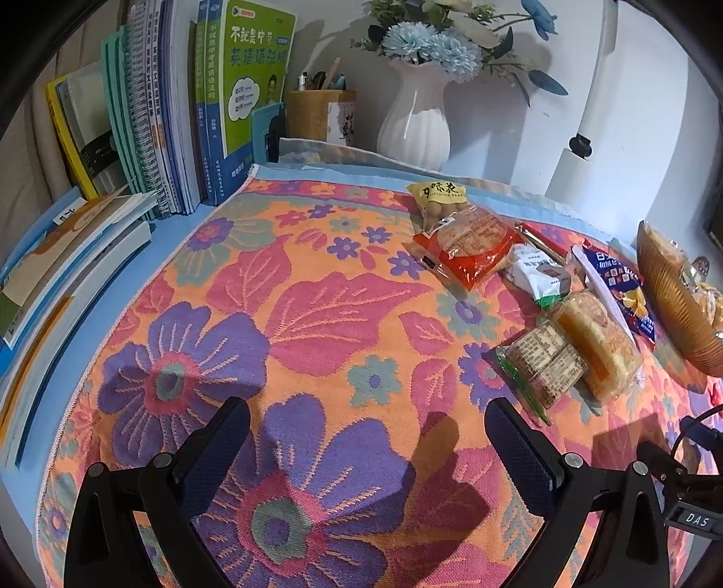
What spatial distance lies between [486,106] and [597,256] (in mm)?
263

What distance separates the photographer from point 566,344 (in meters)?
0.146

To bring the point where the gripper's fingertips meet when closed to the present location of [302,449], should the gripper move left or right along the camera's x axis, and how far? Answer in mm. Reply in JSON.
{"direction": "left", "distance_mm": 28}

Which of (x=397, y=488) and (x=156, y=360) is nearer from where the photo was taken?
(x=397, y=488)

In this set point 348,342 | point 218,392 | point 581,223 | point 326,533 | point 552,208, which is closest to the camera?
point 326,533

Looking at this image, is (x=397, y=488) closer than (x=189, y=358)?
Yes

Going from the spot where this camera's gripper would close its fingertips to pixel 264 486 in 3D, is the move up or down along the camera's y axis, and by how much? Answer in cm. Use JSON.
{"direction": "down", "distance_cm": 3.9}

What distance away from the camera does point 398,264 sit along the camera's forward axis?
0.678 ft

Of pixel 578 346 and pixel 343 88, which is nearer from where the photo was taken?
pixel 578 346

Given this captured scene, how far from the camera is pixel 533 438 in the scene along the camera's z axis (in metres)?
0.074

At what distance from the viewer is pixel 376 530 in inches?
3.67

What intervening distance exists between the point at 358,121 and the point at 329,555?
45.3 centimetres

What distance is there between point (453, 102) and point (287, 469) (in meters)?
0.454

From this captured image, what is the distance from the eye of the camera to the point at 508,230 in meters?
0.187

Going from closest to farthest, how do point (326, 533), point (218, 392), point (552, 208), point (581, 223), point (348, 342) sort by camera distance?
point (326, 533) < point (218, 392) < point (348, 342) < point (581, 223) < point (552, 208)

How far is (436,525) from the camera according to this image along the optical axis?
95 millimetres

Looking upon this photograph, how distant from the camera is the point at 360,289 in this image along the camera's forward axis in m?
0.186

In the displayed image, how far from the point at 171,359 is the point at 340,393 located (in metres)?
0.104

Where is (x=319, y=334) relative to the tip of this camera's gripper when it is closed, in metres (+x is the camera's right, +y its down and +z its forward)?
(-0.025, -0.027, 0.029)

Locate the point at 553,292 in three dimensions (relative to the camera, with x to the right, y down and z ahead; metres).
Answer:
(0.148, -0.021, 0.181)

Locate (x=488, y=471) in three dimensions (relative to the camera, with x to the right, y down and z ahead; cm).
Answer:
(6.2, 7.5, 11.3)

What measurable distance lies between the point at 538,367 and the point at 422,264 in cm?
11.7

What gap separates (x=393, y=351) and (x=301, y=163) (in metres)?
0.294

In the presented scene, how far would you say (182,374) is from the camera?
0.432 feet

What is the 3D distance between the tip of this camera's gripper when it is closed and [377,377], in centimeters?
1.6

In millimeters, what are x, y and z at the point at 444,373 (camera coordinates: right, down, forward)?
(45, 30, 149)

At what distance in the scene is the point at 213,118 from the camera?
19.8cm
